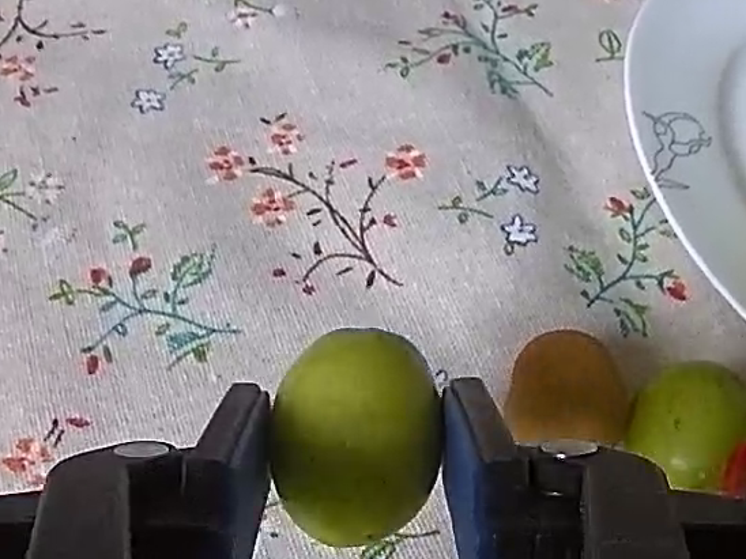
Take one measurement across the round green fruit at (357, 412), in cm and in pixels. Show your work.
Real span: about 3.3 cm
Edges: (357, 329), (357, 548)
Apparent span = 548 - 329 = 219 px
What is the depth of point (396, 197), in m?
0.255
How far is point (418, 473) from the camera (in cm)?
13.9
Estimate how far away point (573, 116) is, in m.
0.286
